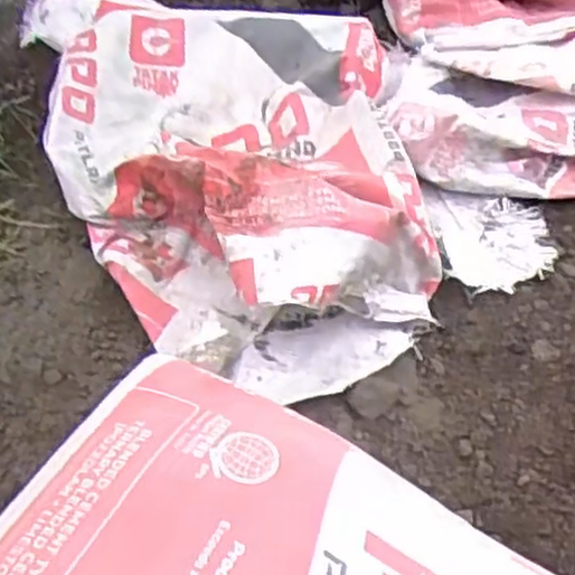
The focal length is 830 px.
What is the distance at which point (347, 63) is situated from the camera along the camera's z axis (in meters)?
0.98

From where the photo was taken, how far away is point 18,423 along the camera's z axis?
0.79m

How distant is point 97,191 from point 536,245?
1.621 ft

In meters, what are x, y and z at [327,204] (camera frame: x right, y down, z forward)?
(0.039, -0.081, 0.804)

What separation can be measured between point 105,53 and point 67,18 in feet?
0.47

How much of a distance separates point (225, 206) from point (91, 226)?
0.17m

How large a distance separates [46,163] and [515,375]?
577mm

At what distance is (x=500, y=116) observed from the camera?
3.336 feet

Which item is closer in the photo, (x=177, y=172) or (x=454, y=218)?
(x=177, y=172)

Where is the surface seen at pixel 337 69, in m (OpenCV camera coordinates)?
(0.059, -0.259, 0.983)

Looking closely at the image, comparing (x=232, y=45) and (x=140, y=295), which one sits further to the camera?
(x=232, y=45)

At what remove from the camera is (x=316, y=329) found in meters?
0.86

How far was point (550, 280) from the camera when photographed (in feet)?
3.04

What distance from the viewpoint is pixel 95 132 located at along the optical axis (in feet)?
3.12

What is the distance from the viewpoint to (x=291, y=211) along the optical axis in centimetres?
81.2

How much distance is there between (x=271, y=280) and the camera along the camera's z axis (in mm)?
768

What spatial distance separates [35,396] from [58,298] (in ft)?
0.39

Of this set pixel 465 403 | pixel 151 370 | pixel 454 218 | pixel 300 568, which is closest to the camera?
pixel 300 568

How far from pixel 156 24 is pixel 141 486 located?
623mm

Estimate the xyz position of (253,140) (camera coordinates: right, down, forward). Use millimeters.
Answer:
(-40, -174, 980)

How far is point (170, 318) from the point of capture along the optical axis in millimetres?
859

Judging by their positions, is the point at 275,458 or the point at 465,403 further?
the point at 465,403

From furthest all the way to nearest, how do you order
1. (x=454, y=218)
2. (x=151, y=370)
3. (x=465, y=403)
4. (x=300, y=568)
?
1. (x=454, y=218)
2. (x=465, y=403)
3. (x=151, y=370)
4. (x=300, y=568)
